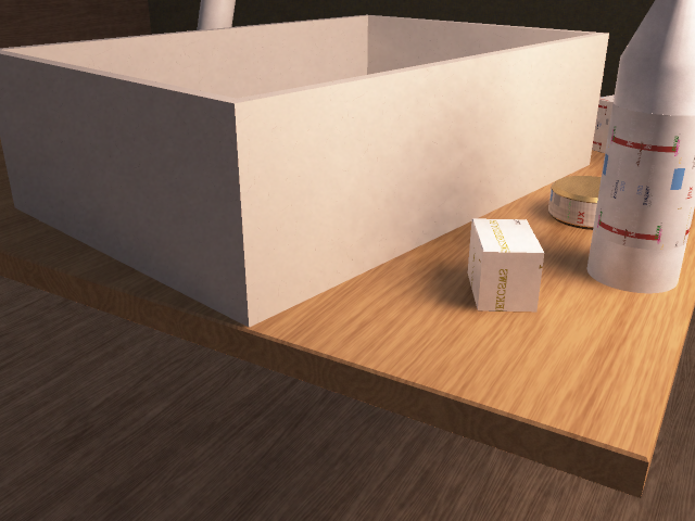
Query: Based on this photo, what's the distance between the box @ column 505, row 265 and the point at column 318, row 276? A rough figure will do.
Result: 151 millimeters
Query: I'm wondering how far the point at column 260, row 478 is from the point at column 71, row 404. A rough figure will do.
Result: 543 millimeters
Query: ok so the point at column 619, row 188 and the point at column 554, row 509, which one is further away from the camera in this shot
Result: the point at column 554, row 509
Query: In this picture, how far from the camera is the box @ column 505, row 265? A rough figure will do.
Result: 533 millimeters
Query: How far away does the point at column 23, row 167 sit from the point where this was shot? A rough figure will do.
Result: 722 millimeters
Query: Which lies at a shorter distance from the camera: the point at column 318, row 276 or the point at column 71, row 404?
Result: the point at column 318, row 276
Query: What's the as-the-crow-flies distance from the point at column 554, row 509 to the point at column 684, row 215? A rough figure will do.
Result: 949 millimeters
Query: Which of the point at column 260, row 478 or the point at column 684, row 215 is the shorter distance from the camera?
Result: the point at column 684, row 215
